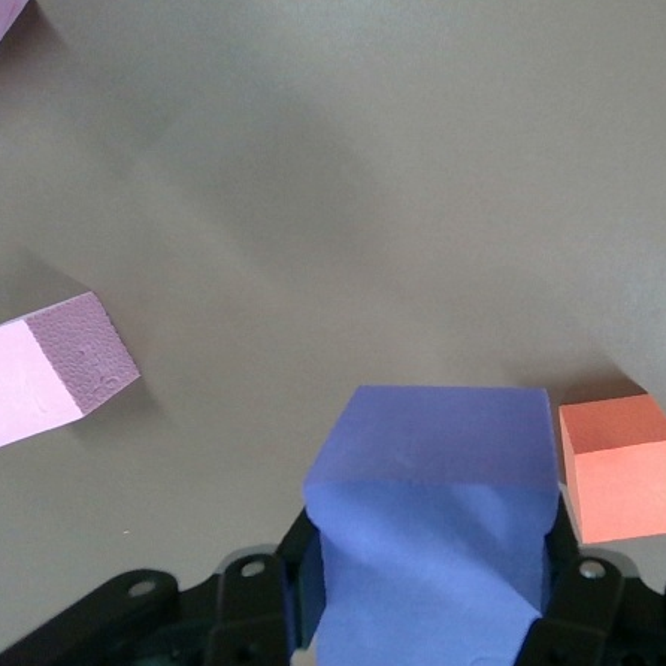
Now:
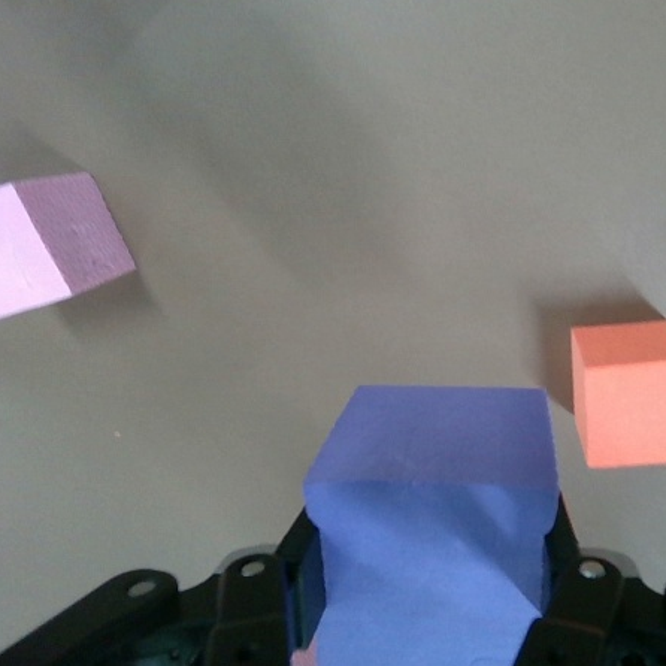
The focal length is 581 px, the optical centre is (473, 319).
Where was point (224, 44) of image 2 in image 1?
[217, 167]
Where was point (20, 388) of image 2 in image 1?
[28, 495]
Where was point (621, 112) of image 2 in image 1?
[593, 209]
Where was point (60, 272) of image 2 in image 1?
[71, 395]
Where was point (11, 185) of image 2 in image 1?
[22, 320]
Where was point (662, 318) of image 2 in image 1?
[644, 393]
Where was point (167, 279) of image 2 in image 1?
[171, 384]
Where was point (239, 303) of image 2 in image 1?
[241, 402]
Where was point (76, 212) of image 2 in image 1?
[83, 333]
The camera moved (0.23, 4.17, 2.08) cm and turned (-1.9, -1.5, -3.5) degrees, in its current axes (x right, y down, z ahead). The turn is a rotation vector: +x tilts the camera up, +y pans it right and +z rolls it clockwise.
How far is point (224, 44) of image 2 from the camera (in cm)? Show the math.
In image 1: (217, 167)
Lens distortion: small
Without the rotation = (217, 167) rotated by (1.9, 1.5, 3.5) degrees = (243, 133)
Parallax in y = 133 - 44 = 89 px
Pixels from centre = 133 - 319 = -186 px
Depth = (focal length * move down - pixels from centre * move ahead) / parallax = (581 * 4.17 - (-186) * 2.08) / 89 = (2422.77 - (-386.88)) / 89 = 2809.65 / 89 = 31.6 cm
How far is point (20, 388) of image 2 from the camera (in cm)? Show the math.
In image 1: (28, 495)
Lens distortion: small
Without the rotation = (28, 495) rotated by (1.9, 1.5, 3.5) degrees = (46, 445)
Parallax in y = 445 - 388 = 57 px
Pixels from centre = 445 - 319 = 126 px
Depth = (focal length * move down - pixels from centre * move ahead) / parallax = (581 * 4.17 - 126 * 2.08) / 57 = (2422.77 - 262.08) / 57 = 2160.69 / 57 = 37.9 cm
